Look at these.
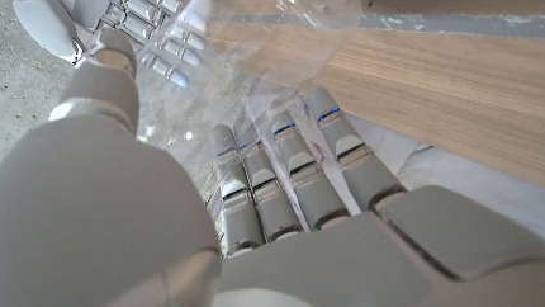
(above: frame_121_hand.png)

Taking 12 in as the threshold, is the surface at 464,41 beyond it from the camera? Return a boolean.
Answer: False
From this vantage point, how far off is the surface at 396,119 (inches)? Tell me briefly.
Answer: Its depth is about 17.0 in.
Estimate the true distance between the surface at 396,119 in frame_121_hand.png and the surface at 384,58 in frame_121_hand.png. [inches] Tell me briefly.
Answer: 6.3 in
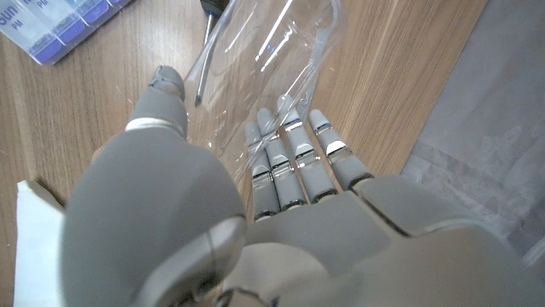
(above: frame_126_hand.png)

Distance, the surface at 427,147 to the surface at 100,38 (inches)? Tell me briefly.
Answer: Roughly 20.9 in in a straight line.
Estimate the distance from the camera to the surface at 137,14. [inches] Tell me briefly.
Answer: Depth: 8.6 in.
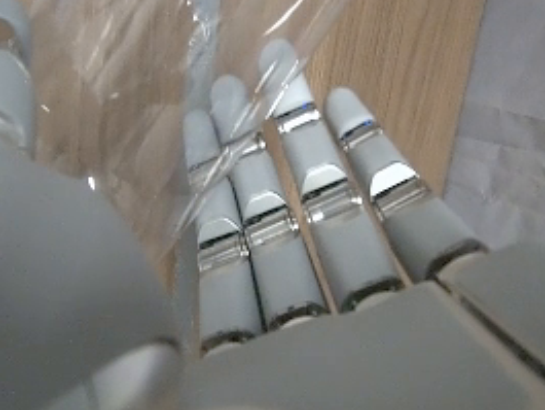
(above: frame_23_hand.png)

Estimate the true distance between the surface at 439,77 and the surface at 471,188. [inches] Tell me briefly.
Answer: It comes to 3.8 in.
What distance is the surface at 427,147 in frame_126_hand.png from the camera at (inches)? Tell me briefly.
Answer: Maybe 14.3 in.
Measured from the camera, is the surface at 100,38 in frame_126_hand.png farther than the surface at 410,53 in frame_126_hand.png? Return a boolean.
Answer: False
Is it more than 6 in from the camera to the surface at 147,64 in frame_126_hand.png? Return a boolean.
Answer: True
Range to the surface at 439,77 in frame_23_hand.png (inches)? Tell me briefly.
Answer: Approximately 15.9 in.
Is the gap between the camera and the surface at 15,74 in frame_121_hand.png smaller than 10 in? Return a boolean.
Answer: False
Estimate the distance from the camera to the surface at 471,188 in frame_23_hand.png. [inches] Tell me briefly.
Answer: Its depth is about 16.7 in.
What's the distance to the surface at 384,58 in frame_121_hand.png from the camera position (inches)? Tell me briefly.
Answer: It's about 11.6 in away.
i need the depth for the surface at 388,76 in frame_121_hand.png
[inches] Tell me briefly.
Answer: Approximately 12.9 in.
